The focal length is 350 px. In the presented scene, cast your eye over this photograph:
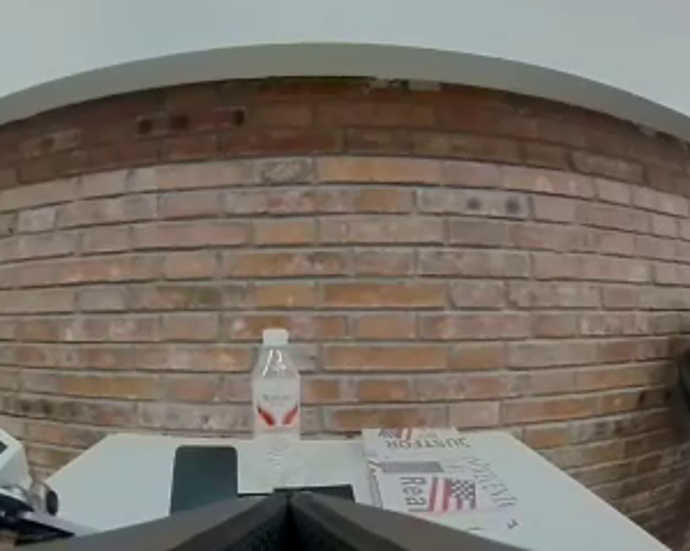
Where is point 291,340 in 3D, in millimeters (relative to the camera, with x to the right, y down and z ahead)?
(-96, 118, 624)

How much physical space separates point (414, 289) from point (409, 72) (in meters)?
0.402

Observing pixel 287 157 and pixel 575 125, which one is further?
pixel 575 125

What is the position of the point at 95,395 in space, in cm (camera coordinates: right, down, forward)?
(-50.4, 23.6, 57.1)

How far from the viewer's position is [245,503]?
0.088 meters

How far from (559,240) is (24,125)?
1.216 m

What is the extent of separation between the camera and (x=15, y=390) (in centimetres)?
54.6

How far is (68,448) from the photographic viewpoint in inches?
21.70

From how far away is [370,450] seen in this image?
1.624ft

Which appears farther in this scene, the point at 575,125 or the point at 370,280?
the point at 575,125

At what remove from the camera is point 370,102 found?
67.6cm

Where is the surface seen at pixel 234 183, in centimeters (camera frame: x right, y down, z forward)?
(-20.5, -17.9, 63.6)

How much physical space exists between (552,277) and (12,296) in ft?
3.807

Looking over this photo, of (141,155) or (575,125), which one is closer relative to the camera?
(141,155)

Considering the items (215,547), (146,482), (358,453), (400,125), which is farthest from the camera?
(400,125)

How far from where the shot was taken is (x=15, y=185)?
58.2cm

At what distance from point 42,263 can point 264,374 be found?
0.580 m

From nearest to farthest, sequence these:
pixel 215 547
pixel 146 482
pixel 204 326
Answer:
pixel 215 547 → pixel 146 482 → pixel 204 326

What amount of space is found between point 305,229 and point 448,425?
0.468m

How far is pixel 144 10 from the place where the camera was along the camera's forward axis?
49.8 cm

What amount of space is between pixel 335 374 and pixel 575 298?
531 millimetres

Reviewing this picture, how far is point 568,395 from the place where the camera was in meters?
0.679

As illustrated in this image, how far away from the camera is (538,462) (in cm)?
50.6
